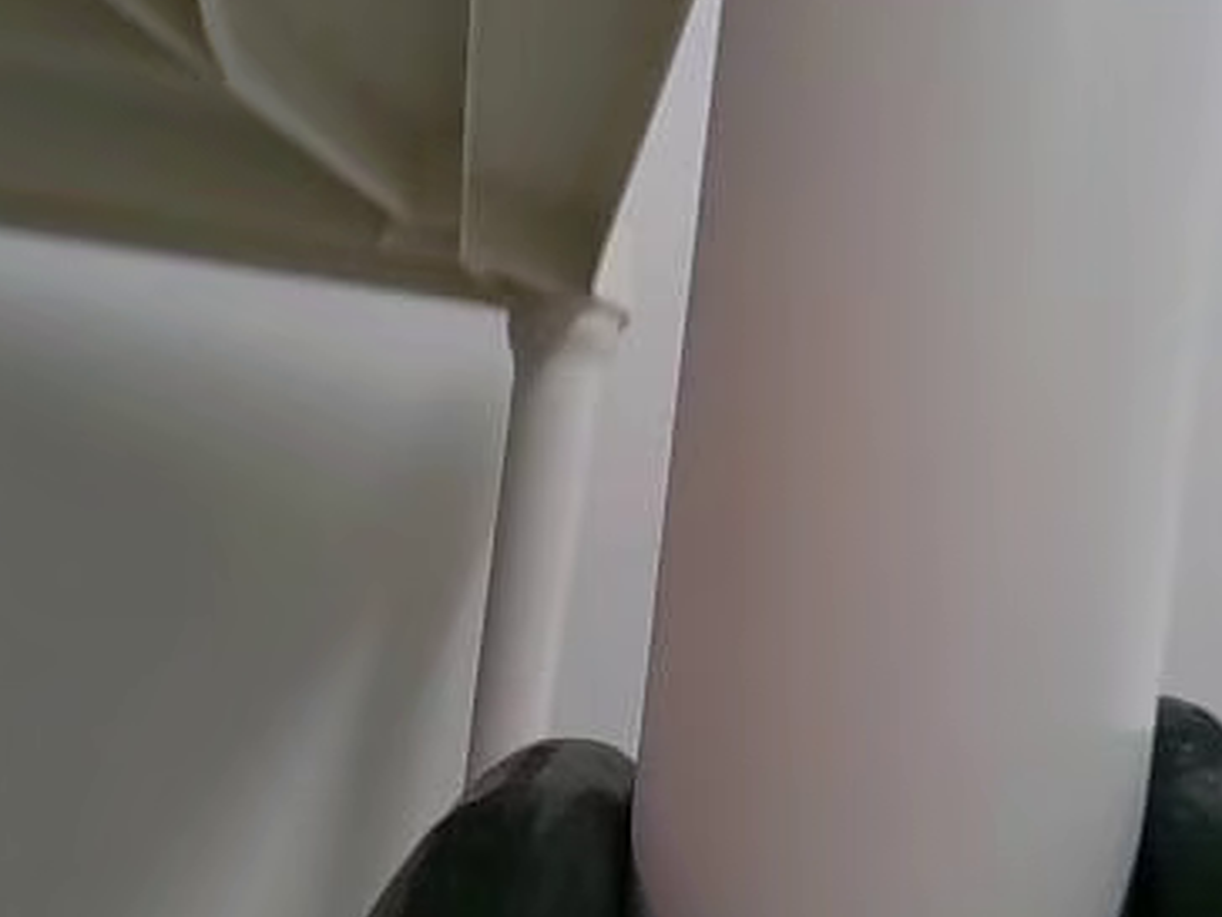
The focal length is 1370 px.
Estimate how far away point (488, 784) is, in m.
0.086
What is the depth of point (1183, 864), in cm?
7.3
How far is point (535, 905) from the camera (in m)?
0.071
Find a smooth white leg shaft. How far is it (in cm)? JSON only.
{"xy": [914, 579], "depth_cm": 7.1}
